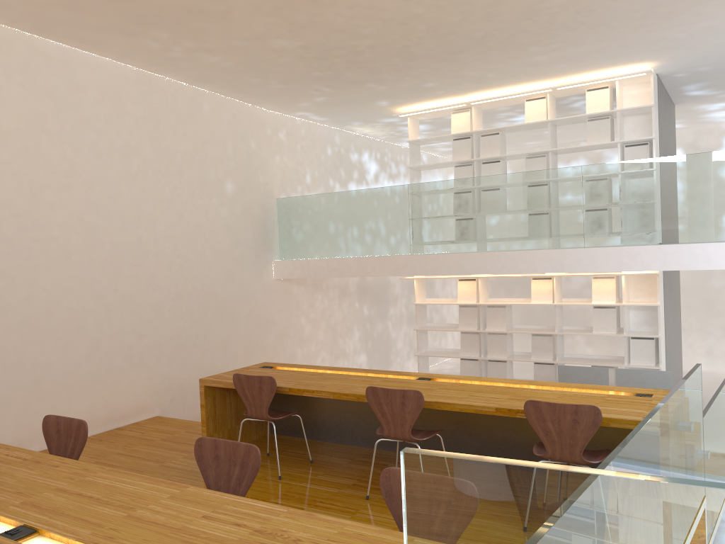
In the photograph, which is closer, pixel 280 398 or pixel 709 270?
pixel 280 398

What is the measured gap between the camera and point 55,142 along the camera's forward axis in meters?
5.30

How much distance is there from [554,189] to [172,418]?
13.9ft

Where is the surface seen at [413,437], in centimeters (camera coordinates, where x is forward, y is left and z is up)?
(368, -30, -97)

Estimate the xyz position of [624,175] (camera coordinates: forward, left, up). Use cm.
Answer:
(564, -236, 87)

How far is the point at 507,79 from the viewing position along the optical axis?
22.1 feet

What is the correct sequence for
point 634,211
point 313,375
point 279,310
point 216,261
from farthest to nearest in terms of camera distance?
point 279,310 → point 216,261 → point 634,211 → point 313,375

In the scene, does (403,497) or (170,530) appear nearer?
(403,497)

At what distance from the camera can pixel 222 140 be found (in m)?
6.99

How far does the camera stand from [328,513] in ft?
11.9

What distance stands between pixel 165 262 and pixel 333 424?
252 centimetres

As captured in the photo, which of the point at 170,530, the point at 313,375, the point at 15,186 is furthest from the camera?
the point at 15,186

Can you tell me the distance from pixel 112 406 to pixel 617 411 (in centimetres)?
437

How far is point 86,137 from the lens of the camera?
5.55m

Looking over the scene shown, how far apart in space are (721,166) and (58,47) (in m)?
5.68

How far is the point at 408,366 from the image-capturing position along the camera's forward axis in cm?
1066

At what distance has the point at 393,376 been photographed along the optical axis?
4.56 meters

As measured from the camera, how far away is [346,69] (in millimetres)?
6301

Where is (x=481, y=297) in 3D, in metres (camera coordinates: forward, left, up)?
(7.63, -1.45, -0.31)

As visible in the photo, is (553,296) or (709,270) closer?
(553,296)

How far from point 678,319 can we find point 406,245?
396 centimetres

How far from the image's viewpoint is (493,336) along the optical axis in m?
7.59

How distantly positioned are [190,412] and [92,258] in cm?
194
